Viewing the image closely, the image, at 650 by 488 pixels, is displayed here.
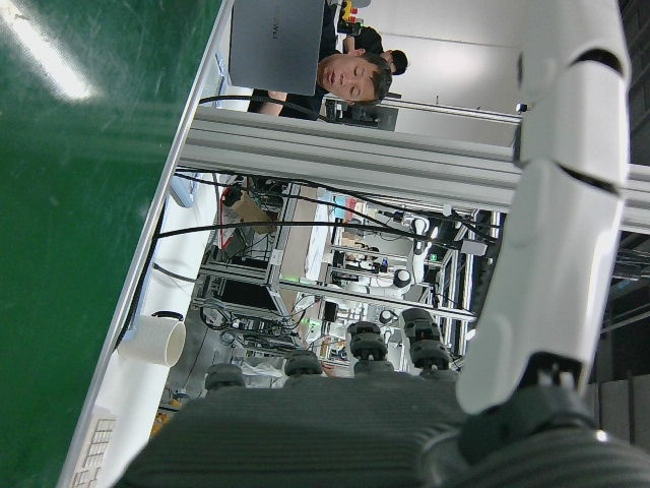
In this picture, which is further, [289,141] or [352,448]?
[289,141]

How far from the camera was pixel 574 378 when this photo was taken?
7.0 cm

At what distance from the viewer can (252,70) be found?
1.14m

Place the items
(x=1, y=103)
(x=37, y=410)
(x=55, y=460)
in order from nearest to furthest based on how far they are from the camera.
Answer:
(x=1, y=103) < (x=37, y=410) < (x=55, y=460)

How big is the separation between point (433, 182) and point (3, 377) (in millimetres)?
371

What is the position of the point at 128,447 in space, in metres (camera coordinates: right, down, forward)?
(-0.396, 0.401, 0.941)

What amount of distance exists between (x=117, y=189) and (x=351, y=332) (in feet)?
0.49

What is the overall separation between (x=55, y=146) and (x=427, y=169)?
334mm

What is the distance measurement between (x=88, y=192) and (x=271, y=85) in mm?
980

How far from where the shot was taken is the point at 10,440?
0.20m

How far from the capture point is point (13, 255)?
186 mm

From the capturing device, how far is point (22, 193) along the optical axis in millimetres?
186

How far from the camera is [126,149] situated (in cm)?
26.1

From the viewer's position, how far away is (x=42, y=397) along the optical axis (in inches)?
8.68

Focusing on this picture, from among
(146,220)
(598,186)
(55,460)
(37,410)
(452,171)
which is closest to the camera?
(598,186)

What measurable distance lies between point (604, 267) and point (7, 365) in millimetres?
217

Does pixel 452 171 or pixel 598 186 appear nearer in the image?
pixel 598 186

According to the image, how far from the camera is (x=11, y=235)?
0.18 meters

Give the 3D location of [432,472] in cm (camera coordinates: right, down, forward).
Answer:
(1.6, 3.5, 7.3)

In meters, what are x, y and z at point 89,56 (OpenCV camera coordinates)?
(-0.108, -0.087, 0.215)

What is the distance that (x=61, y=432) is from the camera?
24.1cm

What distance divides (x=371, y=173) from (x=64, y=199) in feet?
0.99
